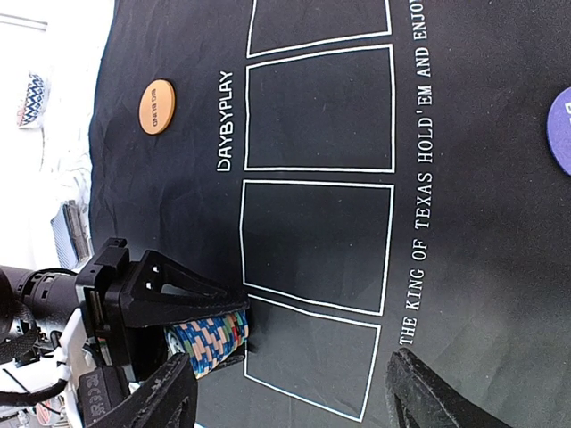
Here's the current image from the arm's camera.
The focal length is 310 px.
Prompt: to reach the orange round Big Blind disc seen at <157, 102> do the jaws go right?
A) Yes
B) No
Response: B

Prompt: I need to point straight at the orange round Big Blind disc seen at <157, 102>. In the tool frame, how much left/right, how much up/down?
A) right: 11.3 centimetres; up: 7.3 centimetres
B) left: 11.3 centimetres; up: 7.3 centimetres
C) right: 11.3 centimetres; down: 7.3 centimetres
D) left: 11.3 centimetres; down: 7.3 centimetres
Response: B

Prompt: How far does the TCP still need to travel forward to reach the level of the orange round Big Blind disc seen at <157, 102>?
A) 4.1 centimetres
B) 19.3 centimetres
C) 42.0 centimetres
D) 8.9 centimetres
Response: B

